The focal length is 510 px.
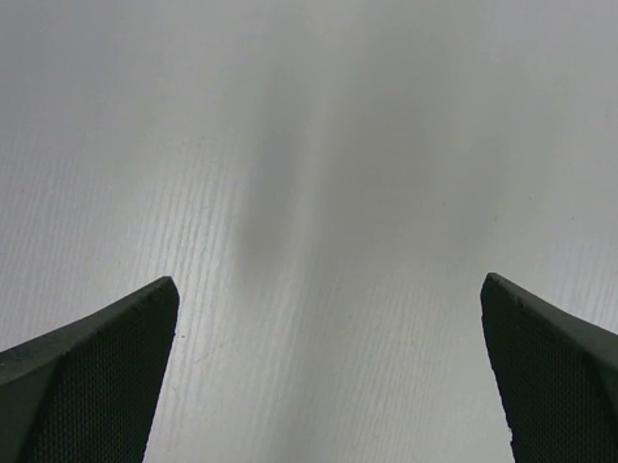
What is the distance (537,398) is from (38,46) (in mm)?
303

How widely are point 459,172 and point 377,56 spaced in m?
0.086

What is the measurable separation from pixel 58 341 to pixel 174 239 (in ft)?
0.665

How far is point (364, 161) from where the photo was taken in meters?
0.303

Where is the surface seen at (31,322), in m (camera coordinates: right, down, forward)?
(-0.157, 0.052, 0.295)

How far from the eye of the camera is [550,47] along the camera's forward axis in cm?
30.7

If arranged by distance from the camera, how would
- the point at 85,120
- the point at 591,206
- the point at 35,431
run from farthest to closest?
the point at 591,206 > the point at 85,120 > the point at 35,431

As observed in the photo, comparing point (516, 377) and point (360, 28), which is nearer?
point (516, 377)

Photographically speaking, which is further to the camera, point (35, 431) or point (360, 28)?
point (360, 28)

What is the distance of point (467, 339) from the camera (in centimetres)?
31.5

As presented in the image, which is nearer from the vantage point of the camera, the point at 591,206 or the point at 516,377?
the point at 516,377

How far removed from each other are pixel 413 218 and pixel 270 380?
129mm

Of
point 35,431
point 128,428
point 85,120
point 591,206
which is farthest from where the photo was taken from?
point 591,206

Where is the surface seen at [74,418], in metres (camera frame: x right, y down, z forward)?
(-0.042, 0.033, 0.093)

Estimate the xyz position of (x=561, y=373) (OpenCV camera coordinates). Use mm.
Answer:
(48, 27, 95)

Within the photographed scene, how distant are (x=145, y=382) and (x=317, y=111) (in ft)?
0.686

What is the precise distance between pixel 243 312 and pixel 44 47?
186 mm

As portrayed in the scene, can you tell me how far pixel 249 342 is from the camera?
1.000 feet

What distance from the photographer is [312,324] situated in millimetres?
307

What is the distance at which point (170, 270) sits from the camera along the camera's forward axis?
0.981ft

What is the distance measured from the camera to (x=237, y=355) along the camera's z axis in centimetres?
30.5

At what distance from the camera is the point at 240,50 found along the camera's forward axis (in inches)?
11.60

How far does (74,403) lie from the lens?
9.3cm
